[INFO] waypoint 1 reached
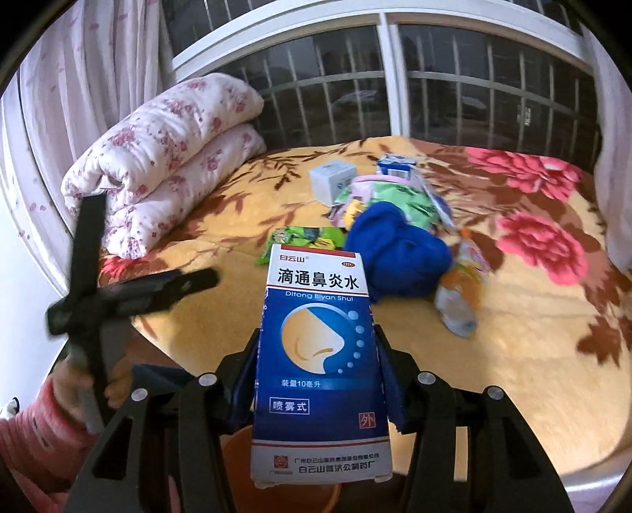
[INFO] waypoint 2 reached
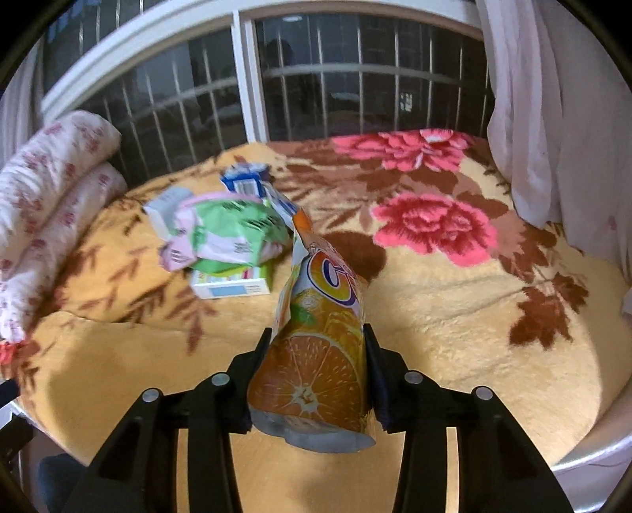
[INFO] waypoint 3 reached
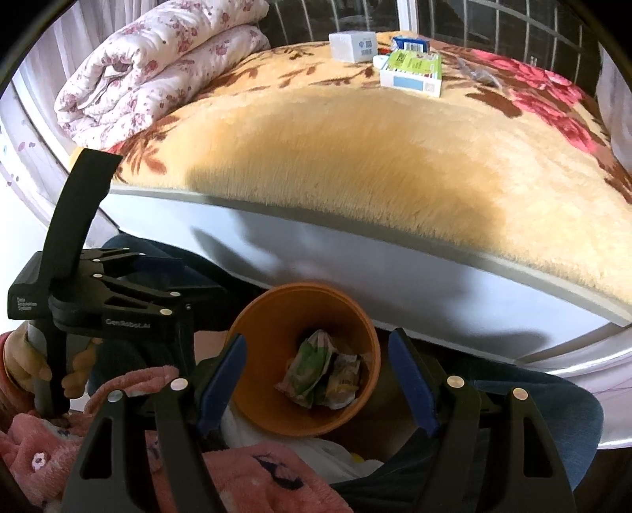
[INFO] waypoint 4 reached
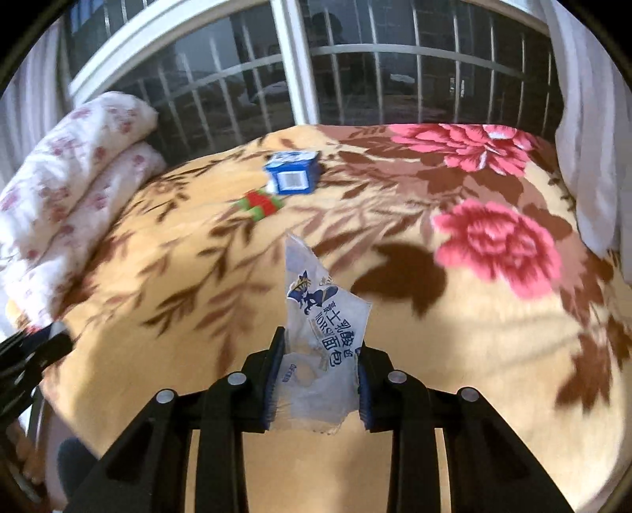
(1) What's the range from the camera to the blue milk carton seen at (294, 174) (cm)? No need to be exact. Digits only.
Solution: 32
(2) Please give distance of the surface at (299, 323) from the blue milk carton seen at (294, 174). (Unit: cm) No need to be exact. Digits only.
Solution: 27
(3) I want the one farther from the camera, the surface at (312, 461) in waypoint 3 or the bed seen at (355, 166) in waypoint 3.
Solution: surface at (312, 461) in waypoint 3
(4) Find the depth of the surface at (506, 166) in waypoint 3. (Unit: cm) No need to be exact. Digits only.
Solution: 12
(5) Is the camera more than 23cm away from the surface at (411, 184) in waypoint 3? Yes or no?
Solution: No
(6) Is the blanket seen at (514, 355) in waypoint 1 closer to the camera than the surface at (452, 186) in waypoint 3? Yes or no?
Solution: No
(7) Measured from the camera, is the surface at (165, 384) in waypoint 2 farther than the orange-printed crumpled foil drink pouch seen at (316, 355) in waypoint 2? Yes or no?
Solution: Yes
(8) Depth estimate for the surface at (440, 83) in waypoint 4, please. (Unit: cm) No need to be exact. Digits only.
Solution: 43
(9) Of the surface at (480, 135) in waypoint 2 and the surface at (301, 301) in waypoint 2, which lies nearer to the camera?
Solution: surface at (301, 301) in waypoint 2
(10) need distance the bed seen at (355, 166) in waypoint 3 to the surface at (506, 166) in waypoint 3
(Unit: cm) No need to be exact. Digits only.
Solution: 12
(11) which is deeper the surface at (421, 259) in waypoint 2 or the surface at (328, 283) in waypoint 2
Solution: surface at (421, 259) in waypoint 2
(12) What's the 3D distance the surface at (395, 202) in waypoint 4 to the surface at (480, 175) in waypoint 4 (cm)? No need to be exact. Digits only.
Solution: 19
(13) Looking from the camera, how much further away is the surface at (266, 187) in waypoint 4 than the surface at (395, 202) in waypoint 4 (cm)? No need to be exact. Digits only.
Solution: 7
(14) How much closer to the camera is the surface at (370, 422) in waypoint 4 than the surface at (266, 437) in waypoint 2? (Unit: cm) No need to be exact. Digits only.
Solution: 6
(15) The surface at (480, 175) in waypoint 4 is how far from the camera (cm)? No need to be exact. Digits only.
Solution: 33
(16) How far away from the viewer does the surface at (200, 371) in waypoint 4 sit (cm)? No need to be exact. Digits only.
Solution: 18
